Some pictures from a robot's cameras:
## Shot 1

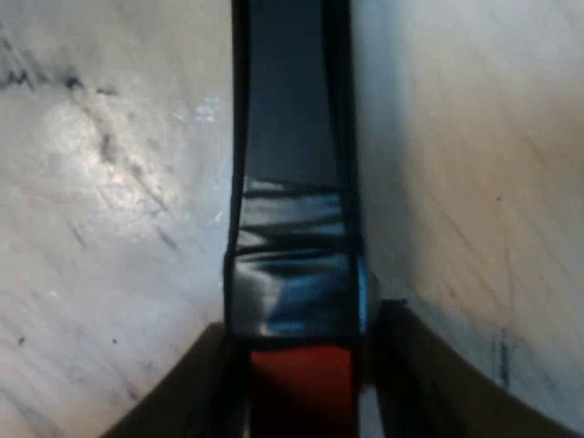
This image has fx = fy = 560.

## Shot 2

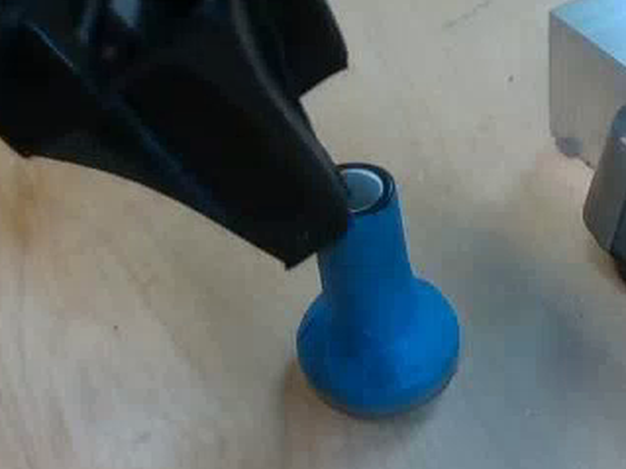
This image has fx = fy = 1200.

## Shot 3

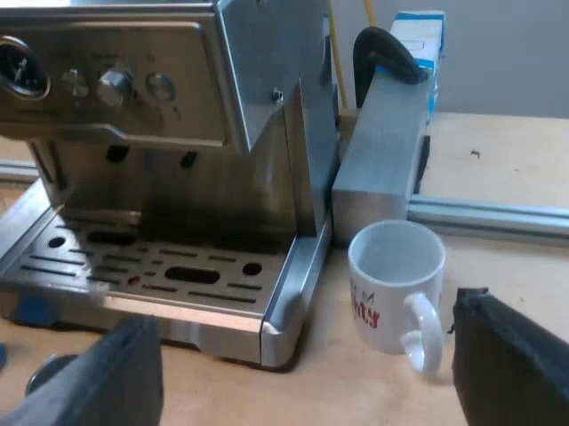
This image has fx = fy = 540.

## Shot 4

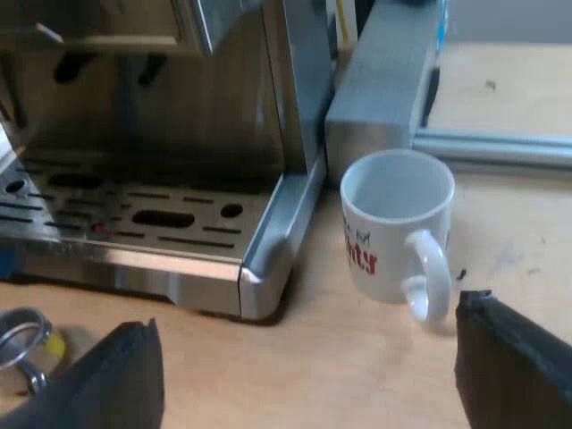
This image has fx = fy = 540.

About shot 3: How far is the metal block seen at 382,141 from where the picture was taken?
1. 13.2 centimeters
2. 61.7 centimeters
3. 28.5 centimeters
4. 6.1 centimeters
2

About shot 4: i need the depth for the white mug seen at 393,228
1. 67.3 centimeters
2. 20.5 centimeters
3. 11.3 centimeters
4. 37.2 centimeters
4

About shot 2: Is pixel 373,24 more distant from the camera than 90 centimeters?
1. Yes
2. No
2

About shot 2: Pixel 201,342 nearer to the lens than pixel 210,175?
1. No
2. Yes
1

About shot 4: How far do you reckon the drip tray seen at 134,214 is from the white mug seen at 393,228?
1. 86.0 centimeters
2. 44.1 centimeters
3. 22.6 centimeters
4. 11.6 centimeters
3

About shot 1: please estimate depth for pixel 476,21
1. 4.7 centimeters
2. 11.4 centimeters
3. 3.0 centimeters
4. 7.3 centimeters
2

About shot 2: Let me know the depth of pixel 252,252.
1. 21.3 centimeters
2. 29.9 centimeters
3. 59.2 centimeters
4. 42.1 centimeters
4

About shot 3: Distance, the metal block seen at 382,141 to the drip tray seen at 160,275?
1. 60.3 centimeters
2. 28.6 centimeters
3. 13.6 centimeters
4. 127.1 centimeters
2

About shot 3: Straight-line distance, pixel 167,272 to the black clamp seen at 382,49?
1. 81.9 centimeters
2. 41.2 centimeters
2

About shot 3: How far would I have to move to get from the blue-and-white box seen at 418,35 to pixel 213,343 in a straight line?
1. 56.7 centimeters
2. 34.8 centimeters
1

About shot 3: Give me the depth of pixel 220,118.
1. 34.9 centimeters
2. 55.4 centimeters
1

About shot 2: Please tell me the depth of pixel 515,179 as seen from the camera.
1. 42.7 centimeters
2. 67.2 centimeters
1

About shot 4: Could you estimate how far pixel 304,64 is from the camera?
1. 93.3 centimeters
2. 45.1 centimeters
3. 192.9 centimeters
2

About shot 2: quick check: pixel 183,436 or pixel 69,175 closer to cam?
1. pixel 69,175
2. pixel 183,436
2

